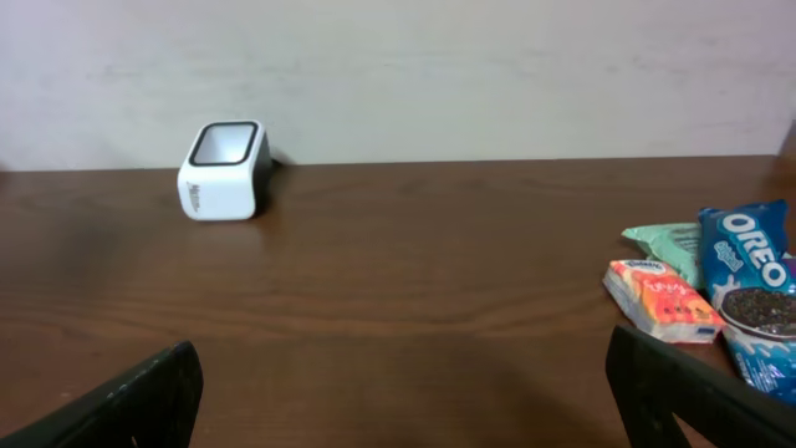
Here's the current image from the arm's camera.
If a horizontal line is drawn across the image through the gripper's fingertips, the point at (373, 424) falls below it.
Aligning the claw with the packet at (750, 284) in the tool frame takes 268 millimeters to the right and 97 millimeters down.
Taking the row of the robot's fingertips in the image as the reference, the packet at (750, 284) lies above it.
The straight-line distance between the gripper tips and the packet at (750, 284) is 339 millimeters.
